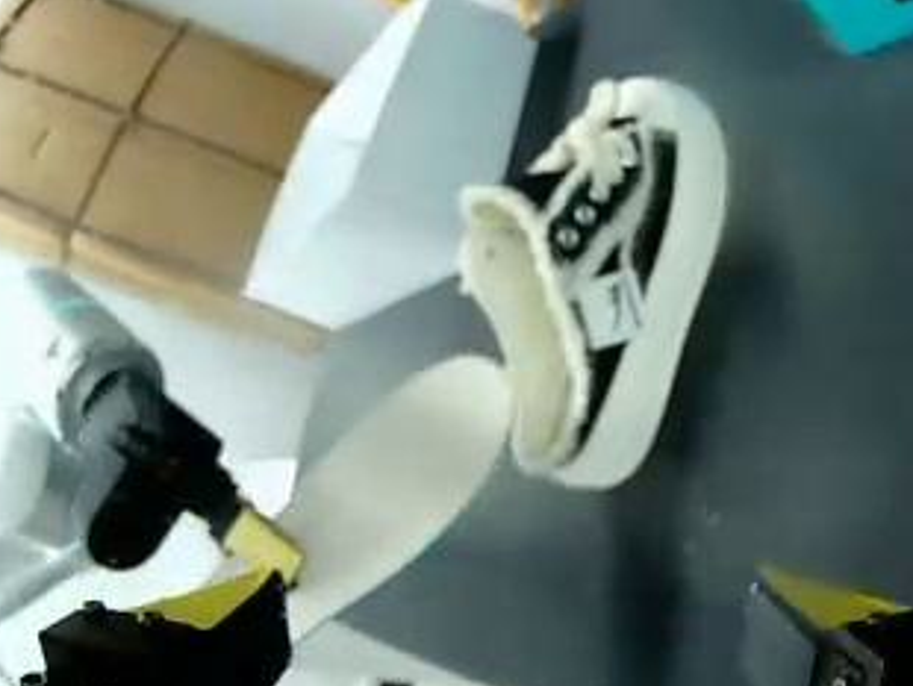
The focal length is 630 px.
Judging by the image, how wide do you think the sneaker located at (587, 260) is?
13.7 centimetres
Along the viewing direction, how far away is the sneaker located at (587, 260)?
31.2 centimetres
